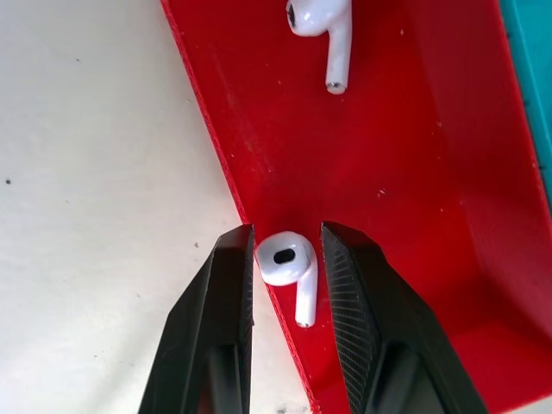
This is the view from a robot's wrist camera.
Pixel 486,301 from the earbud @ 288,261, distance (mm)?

76 millimeters

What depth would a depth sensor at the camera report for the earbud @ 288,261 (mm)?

105 millimeters

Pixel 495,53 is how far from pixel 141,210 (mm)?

118 millimeters

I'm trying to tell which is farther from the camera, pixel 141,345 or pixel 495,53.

pixel 141,345

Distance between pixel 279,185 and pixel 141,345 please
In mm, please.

80 millimeters

